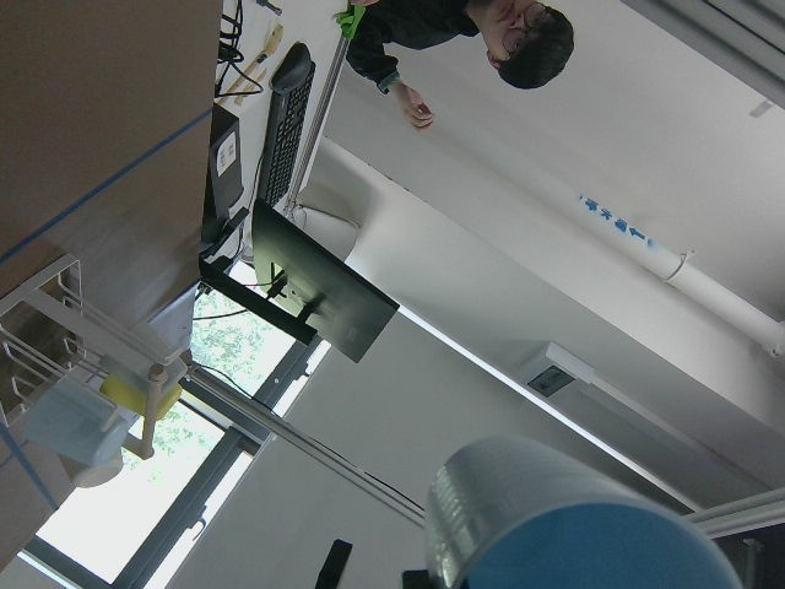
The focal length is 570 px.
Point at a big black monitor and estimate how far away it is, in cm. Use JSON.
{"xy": [323, 293], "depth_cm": 112.6}
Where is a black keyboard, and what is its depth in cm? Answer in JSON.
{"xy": [292, 79], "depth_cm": 112.2}
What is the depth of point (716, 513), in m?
0.818
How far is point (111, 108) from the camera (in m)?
0.557
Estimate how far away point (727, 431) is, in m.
2.488
